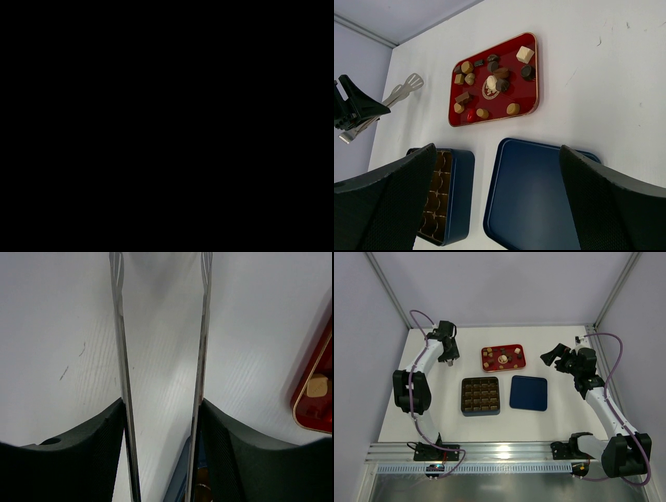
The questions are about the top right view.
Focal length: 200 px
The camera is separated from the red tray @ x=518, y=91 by 0.400 meters.
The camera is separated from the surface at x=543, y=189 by 0.332 meters.
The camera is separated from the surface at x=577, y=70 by 0.336 meters.
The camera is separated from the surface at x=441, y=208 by 0.410 meters.
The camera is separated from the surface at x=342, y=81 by 0.428 meters.
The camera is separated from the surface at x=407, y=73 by 0.720 meters.
